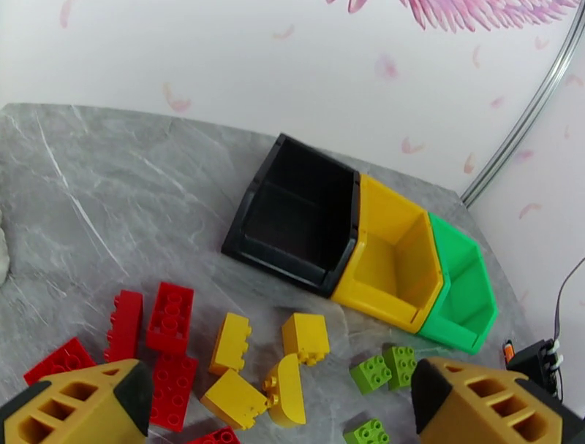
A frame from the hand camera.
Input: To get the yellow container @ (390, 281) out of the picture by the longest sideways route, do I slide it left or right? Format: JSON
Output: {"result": "left"}
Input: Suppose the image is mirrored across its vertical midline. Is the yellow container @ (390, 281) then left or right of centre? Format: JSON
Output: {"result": "left"}
